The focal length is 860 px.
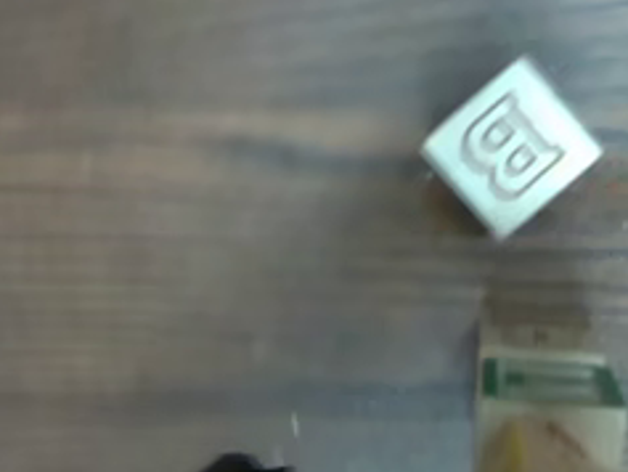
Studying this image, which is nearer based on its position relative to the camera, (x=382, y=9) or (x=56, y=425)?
(x=382, y=9)

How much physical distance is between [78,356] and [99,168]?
0.05 m

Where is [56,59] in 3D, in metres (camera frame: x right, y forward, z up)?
(-0.064, 0.237, 0.045)

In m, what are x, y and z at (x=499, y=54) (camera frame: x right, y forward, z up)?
(0.048, 0.215, 0.047)

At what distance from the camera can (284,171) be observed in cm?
23.0

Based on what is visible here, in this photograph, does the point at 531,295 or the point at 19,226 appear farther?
the point at 19,226

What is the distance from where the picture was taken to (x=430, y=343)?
230 millimetres

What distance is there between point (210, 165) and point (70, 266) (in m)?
0.05

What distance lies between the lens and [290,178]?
0.756ft

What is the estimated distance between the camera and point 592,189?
216 millimetres

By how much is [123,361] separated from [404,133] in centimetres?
9.7

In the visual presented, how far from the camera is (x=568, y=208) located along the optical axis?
0.715 feet

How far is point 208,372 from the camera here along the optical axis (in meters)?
0.24

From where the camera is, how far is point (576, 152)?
0.19 m

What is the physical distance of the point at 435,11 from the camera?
21.7 centimetres

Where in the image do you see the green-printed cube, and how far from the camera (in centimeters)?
(549, 380), 17.5 centimeters

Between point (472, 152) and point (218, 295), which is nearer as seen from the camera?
point (472, 152)

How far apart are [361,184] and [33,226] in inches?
3.41
